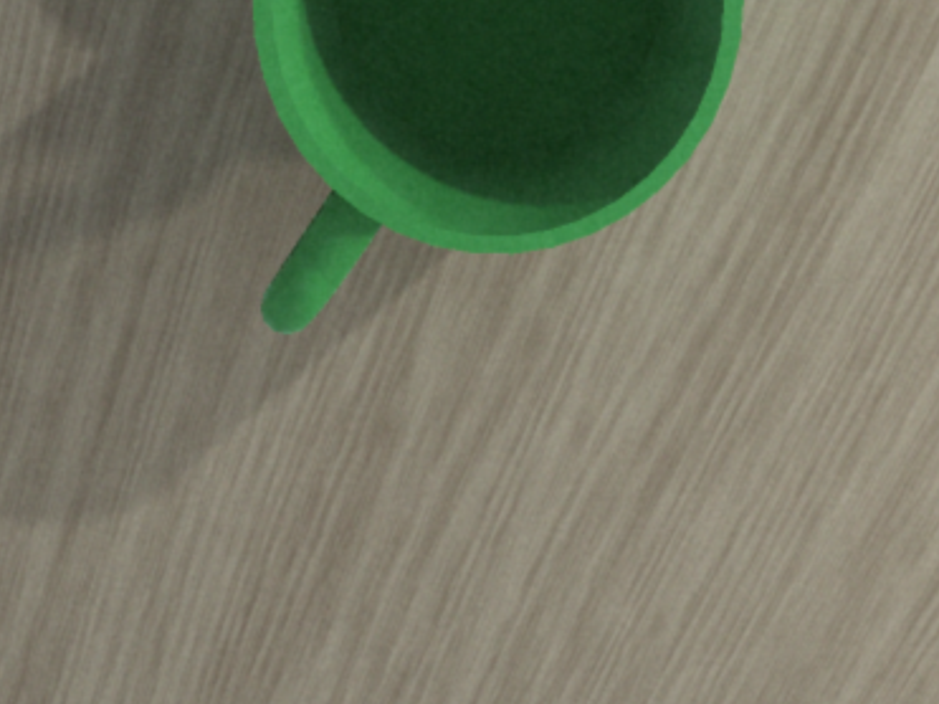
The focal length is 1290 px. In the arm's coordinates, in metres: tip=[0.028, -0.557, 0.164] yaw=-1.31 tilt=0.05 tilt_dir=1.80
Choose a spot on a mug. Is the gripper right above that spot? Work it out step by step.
Mug: pixel (489, 16)
Spot straight below the gripper: (505, 181)
Offset right in the picture ≈ -0.004 m
Offset up in the picture ≈ 0.035 m
Picture right, in the arm's axes = (cos(yaw), sin(yaw)) = (cos(-1.31), sin(-1.31)) = (0.258, -0.966)
Picture up, in the arm's axes = (-sin(yaw), cos(yaw)) = (0.966, 0.258)
Move = offset right × picture right + offset up × picture up = -0.004 × (0.258, -0.966) + 0.035 × (0.966, 0.258) = (0.033, 0.013) m
New position = tip + move = (0.028, -0.557) + (0.033, 0.013) = (0.061, -0.544) m
Distance to move = √(0.033² + 0.013²) = 0.035 m
Lined up (within 0.02 m)? 0.035 ≥ 0.02, so no
